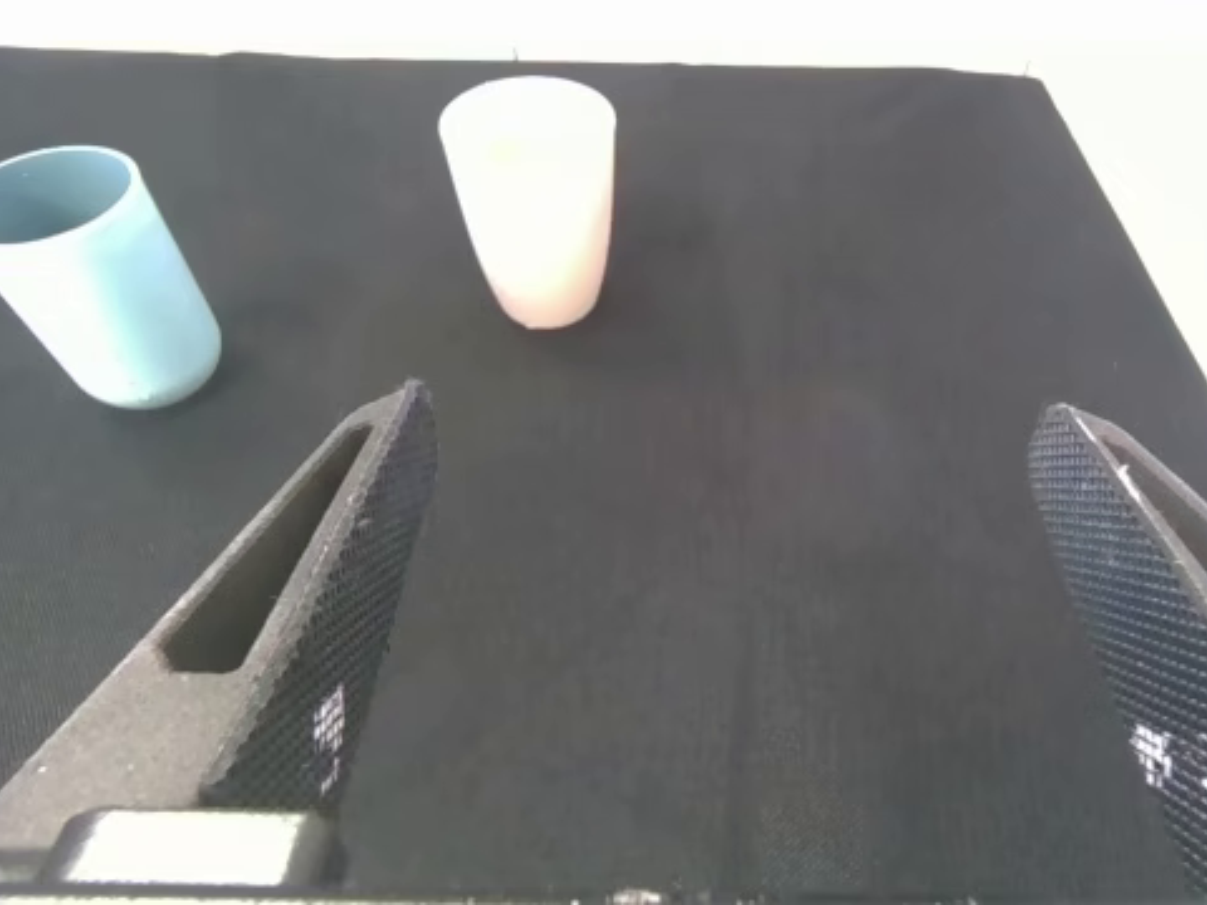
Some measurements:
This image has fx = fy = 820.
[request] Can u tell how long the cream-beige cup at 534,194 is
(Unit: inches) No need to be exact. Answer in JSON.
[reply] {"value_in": 5}
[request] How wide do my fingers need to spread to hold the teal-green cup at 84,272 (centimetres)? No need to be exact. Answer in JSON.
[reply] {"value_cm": 8}
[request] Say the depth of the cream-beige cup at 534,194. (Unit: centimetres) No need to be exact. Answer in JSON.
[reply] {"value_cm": 38}
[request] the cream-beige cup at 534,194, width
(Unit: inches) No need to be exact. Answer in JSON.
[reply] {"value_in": 3}
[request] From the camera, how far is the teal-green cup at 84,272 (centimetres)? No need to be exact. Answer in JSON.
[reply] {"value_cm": 35}
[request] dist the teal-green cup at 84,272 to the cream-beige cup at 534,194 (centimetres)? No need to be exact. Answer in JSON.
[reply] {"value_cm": 20}
